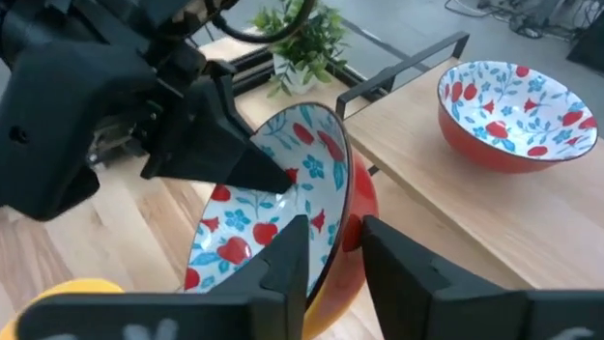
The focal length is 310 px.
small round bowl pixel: 283,205
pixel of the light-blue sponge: Not in view.
